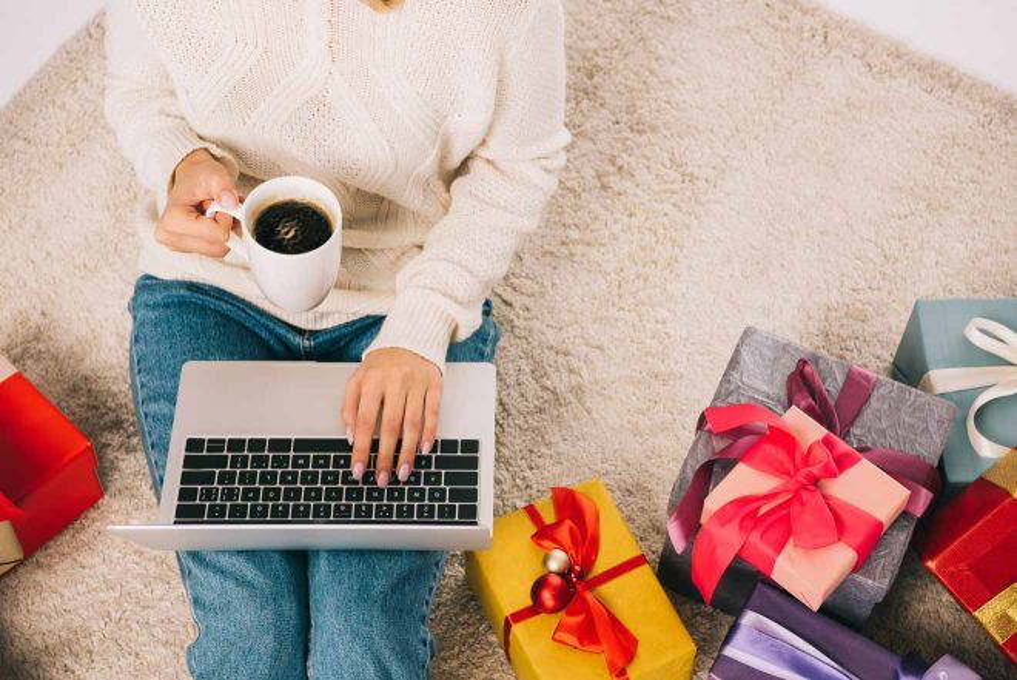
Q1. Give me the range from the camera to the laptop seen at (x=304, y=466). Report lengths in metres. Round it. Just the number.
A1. 1.6

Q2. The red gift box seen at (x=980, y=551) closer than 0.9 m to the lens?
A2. no

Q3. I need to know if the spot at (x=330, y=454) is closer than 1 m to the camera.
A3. no

